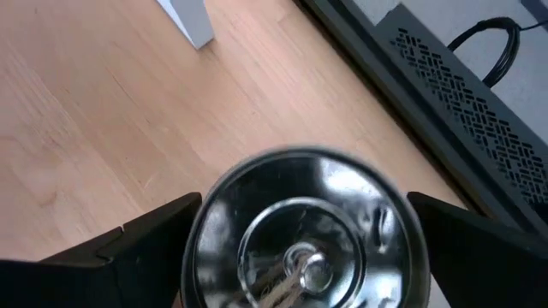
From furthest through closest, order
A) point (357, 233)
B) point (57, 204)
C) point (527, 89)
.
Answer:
point (527, 89)
point (57, 204)
point (357, 233)

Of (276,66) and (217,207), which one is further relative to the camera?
(276,66)

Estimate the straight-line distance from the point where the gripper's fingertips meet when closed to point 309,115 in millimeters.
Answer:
78

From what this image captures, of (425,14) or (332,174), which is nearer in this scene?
(332,174)

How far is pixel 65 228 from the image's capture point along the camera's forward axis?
6.48 inches

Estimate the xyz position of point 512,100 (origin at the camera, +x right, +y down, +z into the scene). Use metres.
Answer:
(0.908, -0.210, 1.046)

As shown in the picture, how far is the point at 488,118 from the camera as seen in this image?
1.492 feet

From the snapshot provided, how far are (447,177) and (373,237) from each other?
11.9 centimetres

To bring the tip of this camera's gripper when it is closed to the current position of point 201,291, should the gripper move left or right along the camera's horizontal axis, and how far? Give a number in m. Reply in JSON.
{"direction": "left", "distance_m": 0.031}

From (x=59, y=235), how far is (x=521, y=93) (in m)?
1.421

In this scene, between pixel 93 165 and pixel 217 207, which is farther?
pixel 93 165

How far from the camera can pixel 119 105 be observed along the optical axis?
172mm

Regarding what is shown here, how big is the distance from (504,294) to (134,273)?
8.9 cm

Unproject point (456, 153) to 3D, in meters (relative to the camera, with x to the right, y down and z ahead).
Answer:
(0.103, -0.001, 0.156)

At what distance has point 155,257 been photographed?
0.246 ft

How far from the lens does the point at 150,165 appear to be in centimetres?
16.9

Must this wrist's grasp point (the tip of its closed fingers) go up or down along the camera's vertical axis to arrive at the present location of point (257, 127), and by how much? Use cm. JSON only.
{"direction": "up", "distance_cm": 3.5}

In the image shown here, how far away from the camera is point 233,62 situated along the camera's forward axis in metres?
0.176

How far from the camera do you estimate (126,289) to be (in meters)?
0.063

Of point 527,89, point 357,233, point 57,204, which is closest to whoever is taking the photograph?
point 357,233

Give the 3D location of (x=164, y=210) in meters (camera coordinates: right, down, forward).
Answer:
(-0.035, 0.018, 0.087)

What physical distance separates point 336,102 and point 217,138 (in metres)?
0.078

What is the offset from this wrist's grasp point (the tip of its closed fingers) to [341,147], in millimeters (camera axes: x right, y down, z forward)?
(30, -23, 62)

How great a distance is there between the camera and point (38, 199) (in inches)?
6.53

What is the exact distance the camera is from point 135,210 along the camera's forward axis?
6.55 inches

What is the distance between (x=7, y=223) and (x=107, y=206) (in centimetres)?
6.0

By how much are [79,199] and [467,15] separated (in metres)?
1.388
